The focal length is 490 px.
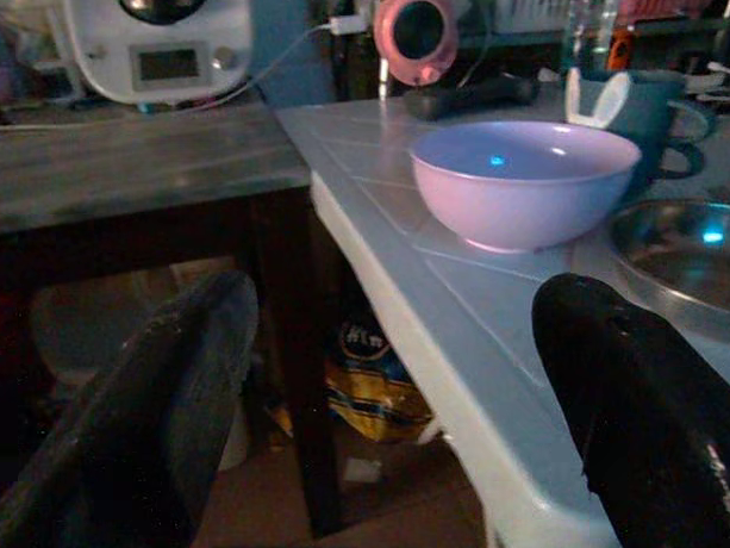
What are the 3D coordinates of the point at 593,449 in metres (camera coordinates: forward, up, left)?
(0.077, -0.028, -0.037)

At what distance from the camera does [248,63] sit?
75.1cm

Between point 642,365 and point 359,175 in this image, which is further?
point 359,175

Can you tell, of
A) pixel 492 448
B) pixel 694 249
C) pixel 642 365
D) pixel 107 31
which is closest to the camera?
pixel 642 365

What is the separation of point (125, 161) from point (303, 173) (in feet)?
0.69

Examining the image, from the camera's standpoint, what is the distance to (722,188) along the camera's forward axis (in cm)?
40.5

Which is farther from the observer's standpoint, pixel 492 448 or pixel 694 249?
pixel 694 249

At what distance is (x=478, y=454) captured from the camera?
19.6 cm

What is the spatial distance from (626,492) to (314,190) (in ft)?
1.42

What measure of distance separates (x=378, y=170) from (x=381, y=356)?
518 millimetres

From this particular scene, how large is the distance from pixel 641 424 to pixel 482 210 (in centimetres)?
21.5

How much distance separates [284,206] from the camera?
0.49 metres

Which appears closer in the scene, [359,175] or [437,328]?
[437,328]

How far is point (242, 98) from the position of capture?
78.0 centimetres

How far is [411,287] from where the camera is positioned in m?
0.28

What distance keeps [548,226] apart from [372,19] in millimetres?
636

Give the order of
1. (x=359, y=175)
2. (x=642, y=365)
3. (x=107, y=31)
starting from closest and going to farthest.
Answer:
(x=642, y=365) < (x=359, y=175) < (x=107, y=31)

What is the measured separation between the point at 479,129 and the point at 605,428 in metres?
0.32

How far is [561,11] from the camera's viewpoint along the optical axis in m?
0.78

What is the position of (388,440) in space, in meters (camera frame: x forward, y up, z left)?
(0.902, -0.310, -0.045)

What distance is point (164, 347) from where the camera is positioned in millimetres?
67

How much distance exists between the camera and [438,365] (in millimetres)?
229

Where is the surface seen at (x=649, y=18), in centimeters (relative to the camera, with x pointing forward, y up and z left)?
(84.8, 45.2, -50.3)
